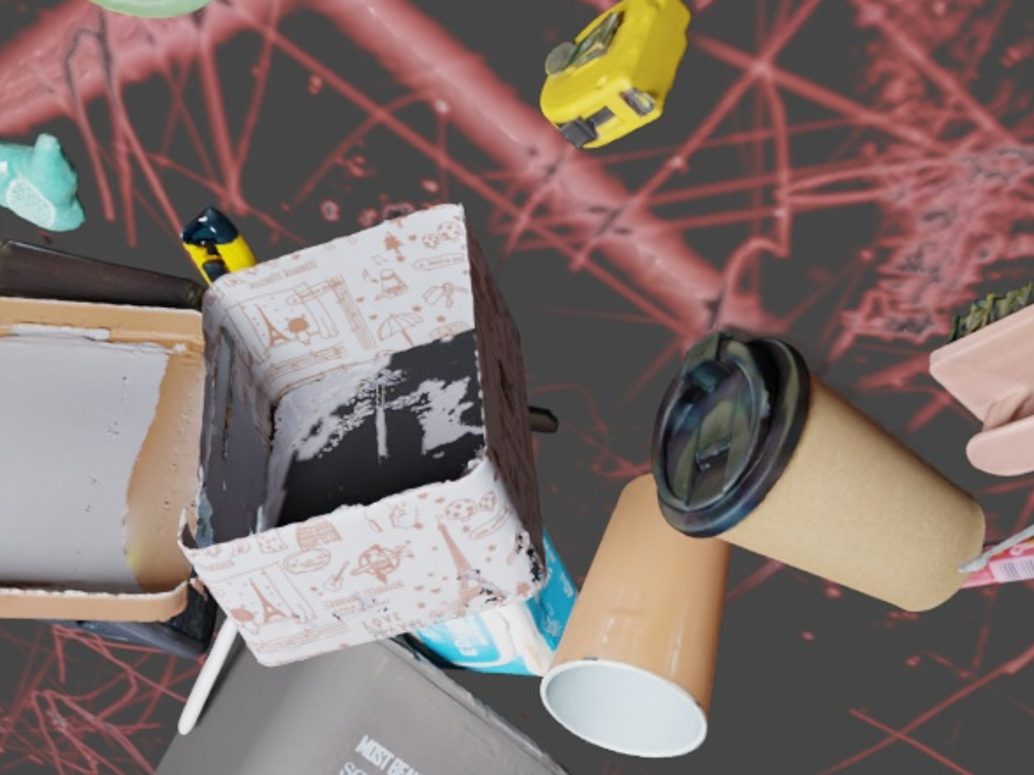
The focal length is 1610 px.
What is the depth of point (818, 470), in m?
0.660
